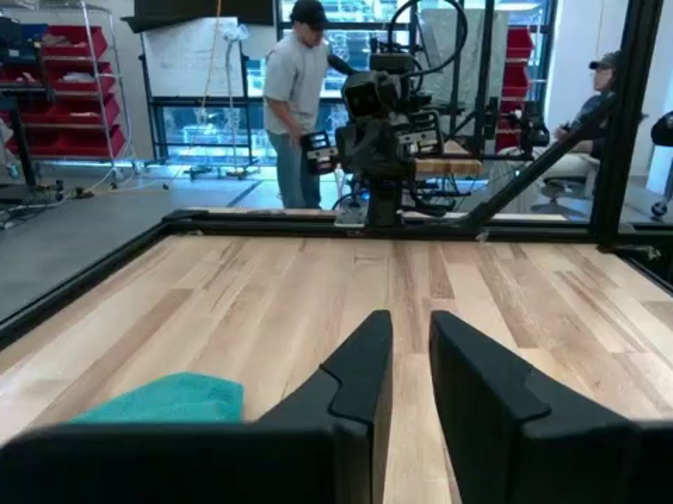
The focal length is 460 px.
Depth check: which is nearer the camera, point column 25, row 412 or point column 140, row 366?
Point column 25, row 412

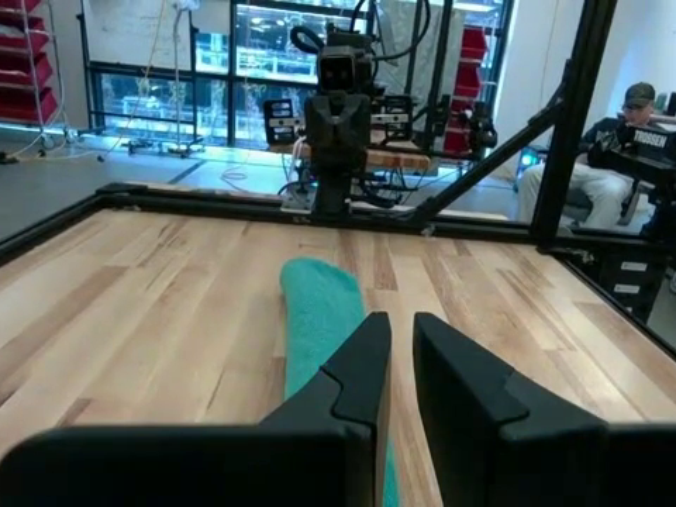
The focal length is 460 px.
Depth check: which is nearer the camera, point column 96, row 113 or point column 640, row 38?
Point column 640, row 38

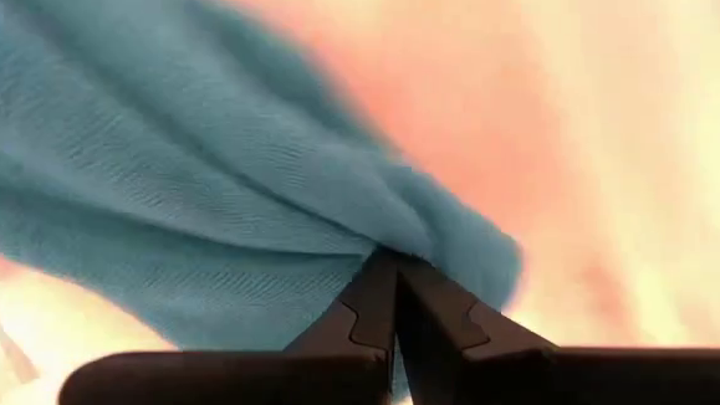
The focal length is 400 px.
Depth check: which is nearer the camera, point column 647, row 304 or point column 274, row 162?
Point column 274, row 162

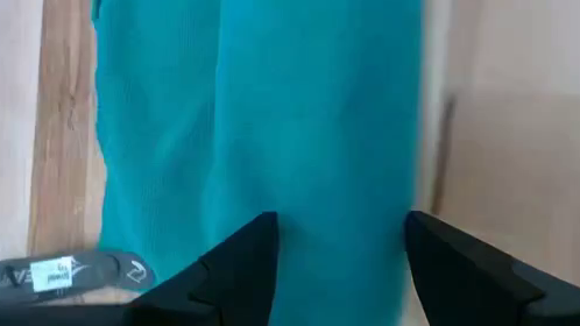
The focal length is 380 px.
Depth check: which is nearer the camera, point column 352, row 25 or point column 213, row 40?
Point column 352, row 25

